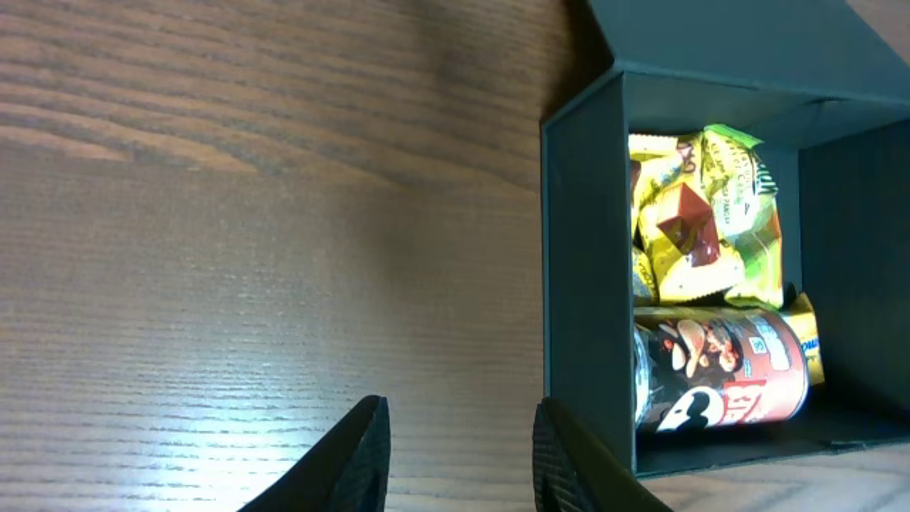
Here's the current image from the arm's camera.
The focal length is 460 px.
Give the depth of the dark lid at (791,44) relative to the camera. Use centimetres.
approximately 25.1 cm
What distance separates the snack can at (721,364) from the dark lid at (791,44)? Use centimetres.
approximately 18.0 cm
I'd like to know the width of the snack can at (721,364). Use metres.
approximately 0.058 m
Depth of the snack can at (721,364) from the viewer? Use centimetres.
approximately 21.9 cm
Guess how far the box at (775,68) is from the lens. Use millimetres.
approximately 235 mm
